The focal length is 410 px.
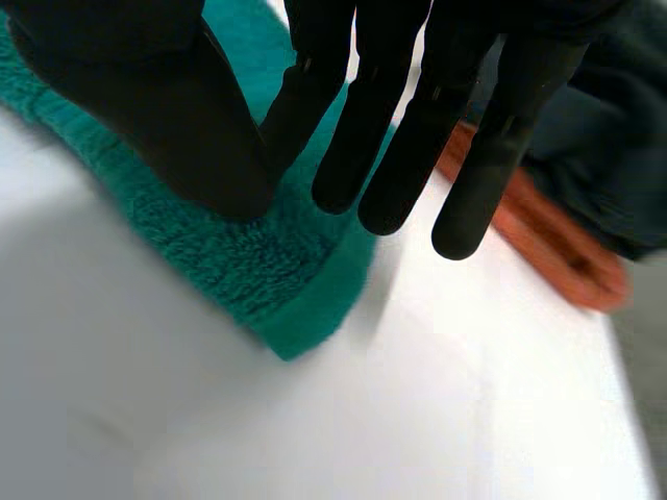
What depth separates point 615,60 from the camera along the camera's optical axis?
0.227 m

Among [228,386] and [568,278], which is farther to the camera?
[568,278]

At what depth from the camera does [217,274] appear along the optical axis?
131mm

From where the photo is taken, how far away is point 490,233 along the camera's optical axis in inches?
11.17

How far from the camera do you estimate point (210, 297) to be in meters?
0.129

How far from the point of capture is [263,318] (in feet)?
0.435

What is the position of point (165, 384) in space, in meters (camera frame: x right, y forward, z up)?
(-0.043, 0.108, -0.036)

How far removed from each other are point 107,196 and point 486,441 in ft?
0.555

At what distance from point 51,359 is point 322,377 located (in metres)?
0.078

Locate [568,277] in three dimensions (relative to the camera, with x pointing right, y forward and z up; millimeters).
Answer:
(169, 288, -22)

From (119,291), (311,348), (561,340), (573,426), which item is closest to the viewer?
(119,291)

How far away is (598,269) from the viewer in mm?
280

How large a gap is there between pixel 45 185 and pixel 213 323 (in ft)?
0.205

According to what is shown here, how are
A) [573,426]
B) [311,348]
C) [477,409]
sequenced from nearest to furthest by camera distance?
[311,348] → [477,409] → [573,426]

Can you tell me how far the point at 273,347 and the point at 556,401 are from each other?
0.553 feet

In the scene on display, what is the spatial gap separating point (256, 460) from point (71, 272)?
0.071 meters

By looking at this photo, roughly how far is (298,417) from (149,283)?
0.197 feet

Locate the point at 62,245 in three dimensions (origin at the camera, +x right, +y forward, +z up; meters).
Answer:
(-0.073, 0.112, 0.000)

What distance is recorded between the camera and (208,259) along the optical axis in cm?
13.1

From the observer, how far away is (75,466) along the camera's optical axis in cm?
8.8

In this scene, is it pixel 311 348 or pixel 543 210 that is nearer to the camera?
pixel 311 348

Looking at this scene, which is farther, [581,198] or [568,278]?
[568,278]

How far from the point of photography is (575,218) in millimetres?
267
